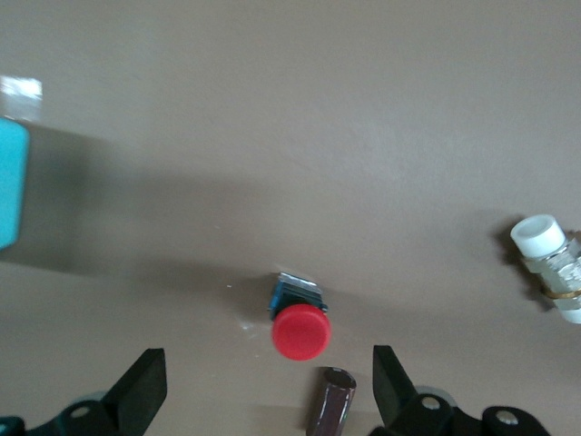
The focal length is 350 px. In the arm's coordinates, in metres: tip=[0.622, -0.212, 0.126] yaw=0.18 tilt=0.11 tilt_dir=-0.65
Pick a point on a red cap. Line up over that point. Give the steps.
Red cap: at (300, 332)
Spot straight below the gripper: (269, 270)
Error right in the image ≈ 0.018 m
Error up in the image ≈ -0.018 m
Image right, in the arm's axes = (cos(yaw), sin(yaw)) = (cos(0.18), sin(0.18)) = (0.984, 0.179)
Image up, in the arm's axes = (-sin(yaw), cos(yaw)) = (-0.179, 0.984)
Move = error right × image right + error up × image up = 0.018 × (0.984, 0.179) + (-0.018) × (-0.179, 0.984) = (0.021, -0.014) m
Target = tip + move = (0.622, -0.212) + (0.021, -0.014) = (0.643, -0.226) m
Length of the move = √(0.021² + (-0.014)²) = 0.025 m
Lined up before the move (within 0.02 m)? 0.025 ≥ 0.02, so no
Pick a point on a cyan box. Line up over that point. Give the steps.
Cyan box: at (8, 182)
Spot straight below the gripper: (269, 270)
Error right in the image ≈ -0.180 m
Error up in the image ≈ 0.078 m
Image right, in the arm's axes = (cos(yaw), sin(yaw)) = (cos(0.18), sin(0.18)) = (0.984, 0.179)
Image up, in the arm's axes = (-sin(yaw), cos(yaw)) = (-0.179, 0.984)
Move = error right × image right + error up × image up = -0.180 × (0.984, 0.179) + 0.078 × (-0.179, 0.984) = (-0.191, 0.045) m
Target = tip + move = (0.622, -0.212) + (-0.191, 0.045) = (0.431, -0.167) m
Length of the move = √((-0.191)² + 0.045²) = 0.196 m
Lined up before the move (within 0.02 m)? 0.196 ≥ 0.02, so no
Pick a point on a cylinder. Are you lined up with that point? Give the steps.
Cylinder: at (330, 413)
Spot straight below the gripper: (269, 270)
Error right in the image ≈ 0.049 m
Error up in the image ≈ -0.123 m
Image right, in the arm's axes = (cos(yaw), sin(yaw)) = (cos(0.18), sin(0.18)) = (0.984, 0.179)
Image up, in the arm's axes = (-sin(yaw), cos(yaw)) = (-0.179, 0.984)
Move = error right × image right + error up × image up = 0.049 × (0.984, 0.179) + (-0.123) × (-0.179, 0.984) = (0.070, -0.112) m
Target = tip + move = (0.622, -0.212) + (0.070, -0.112) = (0.692, -0.324) m
Length of the move = √(0.070² + (-0.112)²) = 0.132 m
Lined up (within 0.02 m)? 0.132 ≥ 0.02, so no
